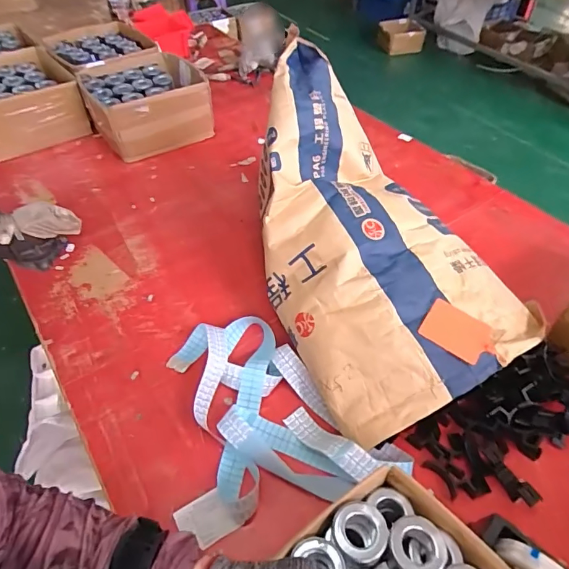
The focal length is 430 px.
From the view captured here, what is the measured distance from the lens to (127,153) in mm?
1303

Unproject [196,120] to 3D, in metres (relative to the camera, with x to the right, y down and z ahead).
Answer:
(-0.273, -0.507, 1.347)

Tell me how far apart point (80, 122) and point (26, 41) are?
1.297ft

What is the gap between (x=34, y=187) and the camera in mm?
1199

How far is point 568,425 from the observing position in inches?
29.26

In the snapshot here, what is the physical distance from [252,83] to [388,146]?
73.4 centimetres

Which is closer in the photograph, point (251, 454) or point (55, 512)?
point (55, 512)

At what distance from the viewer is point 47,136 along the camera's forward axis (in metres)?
1.31

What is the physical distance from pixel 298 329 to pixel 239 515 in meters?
0.31

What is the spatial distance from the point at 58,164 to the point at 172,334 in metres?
0.77

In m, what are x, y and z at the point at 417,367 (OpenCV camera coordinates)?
(0.217, 0.134, 0.707)

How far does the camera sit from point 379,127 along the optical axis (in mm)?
1463

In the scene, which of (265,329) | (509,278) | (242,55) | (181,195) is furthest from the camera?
(242,55)

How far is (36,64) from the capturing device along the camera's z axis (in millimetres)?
1365

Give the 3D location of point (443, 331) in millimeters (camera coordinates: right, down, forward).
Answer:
(263, 78, 720)

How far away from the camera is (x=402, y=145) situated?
141.5 centimetres

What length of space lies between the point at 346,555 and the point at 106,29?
1.77 meters

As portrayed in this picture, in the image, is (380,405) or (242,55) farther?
(242,55)

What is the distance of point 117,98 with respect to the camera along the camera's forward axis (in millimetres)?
1260

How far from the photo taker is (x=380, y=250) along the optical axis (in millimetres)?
798

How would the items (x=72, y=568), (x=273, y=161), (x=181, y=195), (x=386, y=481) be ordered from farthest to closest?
(x=181, y=195) > (x=273, y=161) > (x=386, y=481) > (x=72, y=568)

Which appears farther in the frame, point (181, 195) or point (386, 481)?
point (181, 195)

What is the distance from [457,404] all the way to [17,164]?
1.36 m
